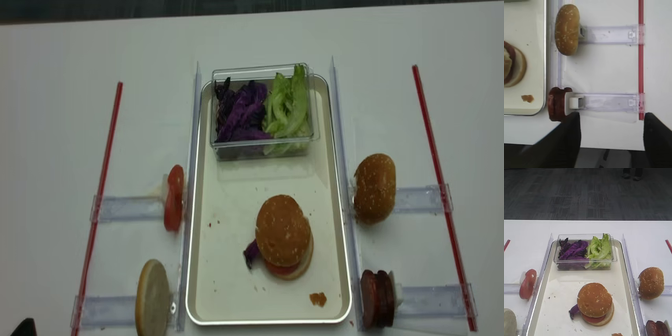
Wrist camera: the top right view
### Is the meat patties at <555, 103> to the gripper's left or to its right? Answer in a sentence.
Relative to the end effector, the meat patties at <555, 103> falls on the left.

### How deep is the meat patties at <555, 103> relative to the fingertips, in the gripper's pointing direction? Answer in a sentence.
Along the tool axis, the meat patties at <555, 103> sits beyond the tool tip by 15.6 centimetres.

